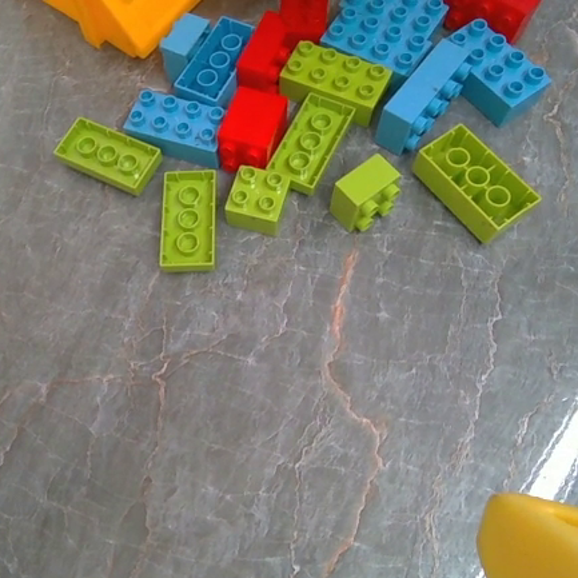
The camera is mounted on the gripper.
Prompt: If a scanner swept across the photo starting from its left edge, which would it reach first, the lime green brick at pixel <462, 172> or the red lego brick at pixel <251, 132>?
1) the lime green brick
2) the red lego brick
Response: 2) the red lego brick

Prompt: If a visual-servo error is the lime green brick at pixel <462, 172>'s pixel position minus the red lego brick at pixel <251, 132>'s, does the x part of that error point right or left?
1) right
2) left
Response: 1) right

